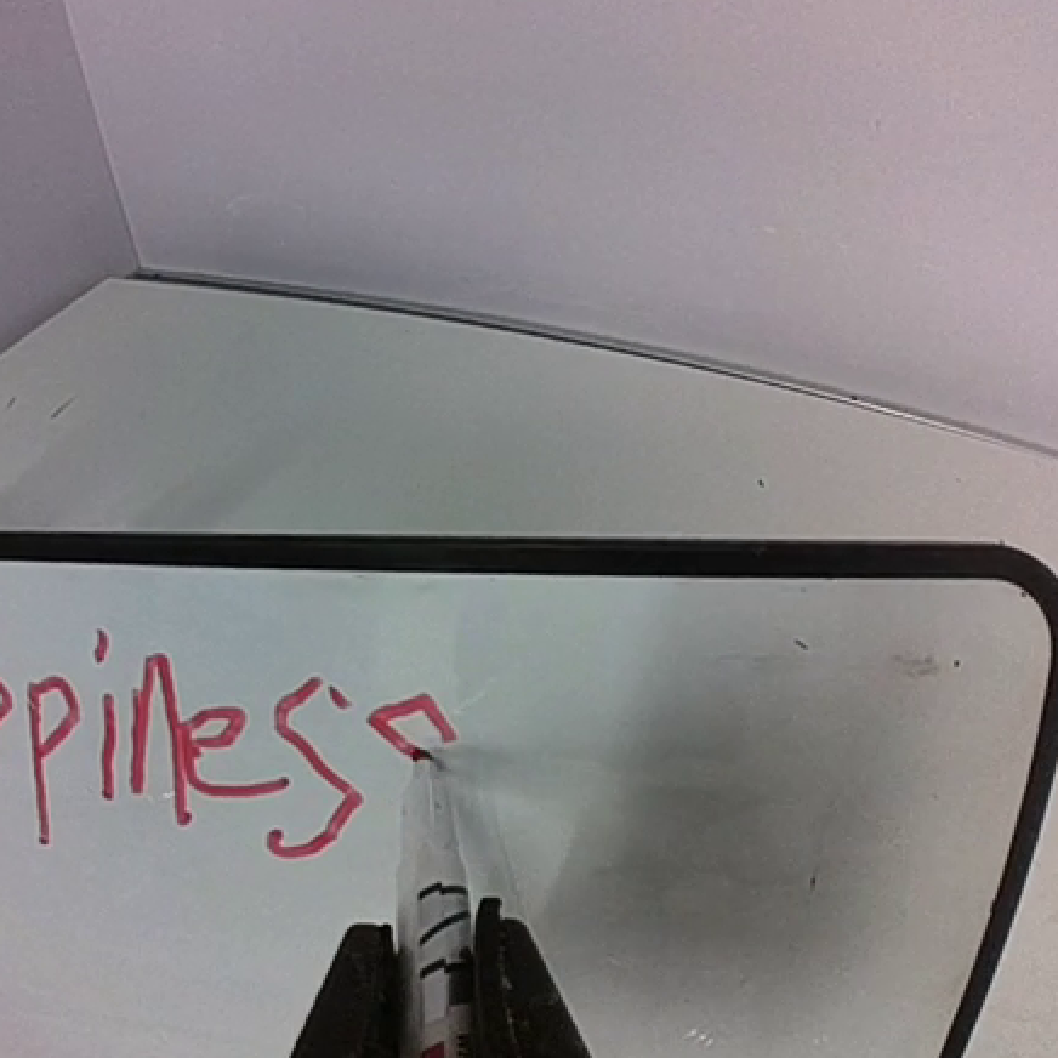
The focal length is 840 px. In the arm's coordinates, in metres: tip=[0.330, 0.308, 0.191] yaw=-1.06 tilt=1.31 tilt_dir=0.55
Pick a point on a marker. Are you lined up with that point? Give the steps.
Marker: at (430, 913)
Going straight down, the gripper lands: below the image
Offset right in the image ≈ -0.002 m
Offset up in the image ≈ 0.003 m
Image right, in the arm's axes = (cos(yaw), sin(yaw)) = (cos(-1.06), sin(-1.06)) = (0.489, -0.872)
Image up, in the arm's axes = (-sin(yaw), cos(yaw)) = (0.872, 0.489)
Move = offset right × image right + offset up × image up = -0.002 × (0.489, -0.872) + 0.003 × (0.872, 0.489) = (0.002, 0.003) m
Target = tip + move = (0.330, 0.308) + (0.002, 0.003) = (0.332, 0.311) m
Distance to move = √(0.002² + 0.003²) = 0.004 m
Lined up (within 0.02 m)? 0.004 < 0.02, so yes
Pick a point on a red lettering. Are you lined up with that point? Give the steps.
Red lettering: at (137, 741)
Going straight down, the gripper lands: below the image
Offset right in the image ≈ -0.065 m
Offset up in the image ≈ 0.055 m
Image right, in the arm's axes = (cos(yaw), sin(yaw)) = (cos(-1.06), sin(-1.06)) = (0.489, -0.872)
Image up, in the arm's axes = (-sin(yaw), cos(yaw)) = (0.872, 0.489)
Move = offset right × image right + offset up × image up = -0.065 × (0.489, -0.872) + 0.055 × (0.872, 0.489) = (0.016, 0.084) m
Target = tip + move = (0.330, 0.308) + (0.016, 0.084) = (0.346, 0.392) m
Distance to move = √(0.016² + 0.084²) = 0.086 m
Lined up (within 0.02 m)? 0.086 ≥ 0.02, so no
